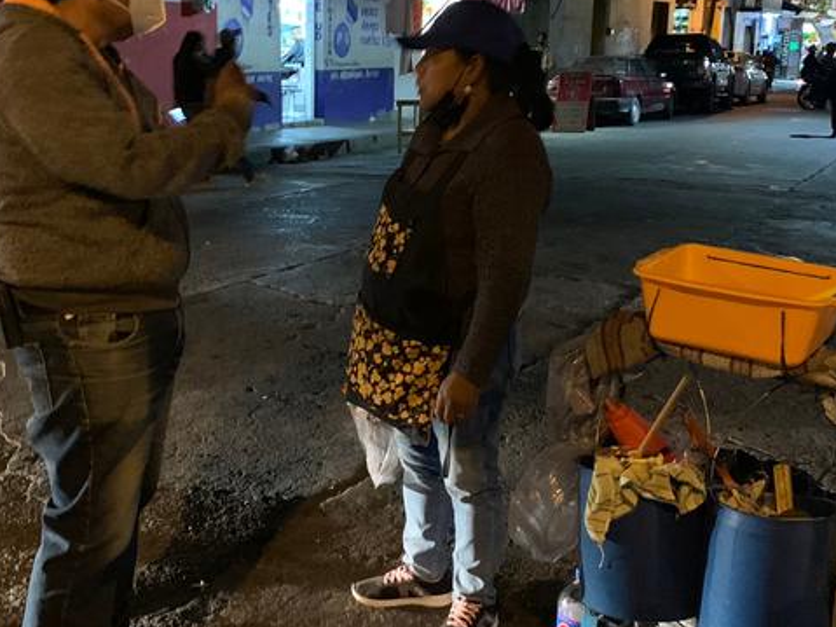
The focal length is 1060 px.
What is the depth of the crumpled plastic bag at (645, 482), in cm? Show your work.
Edges: (586, 496), (707, 496)
Actual span ≈ 27.3 cm
Span in pixels = 707 - 586 = 121 px
Depth = focal length × actual span / span in pixels = 1060 × 27.3 / 121 = 239.2 cm
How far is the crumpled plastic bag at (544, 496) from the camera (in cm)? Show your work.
Edges: (549, 445), (548, 563)
Actual span ≈ 30.3 cm
Span in pixels = √((549 - 548)² + (563 - 445)²) = 118 px
Depth = focal length × actual span / span in pixels = 1060 × 30.3 / 118 = 272.2 cm
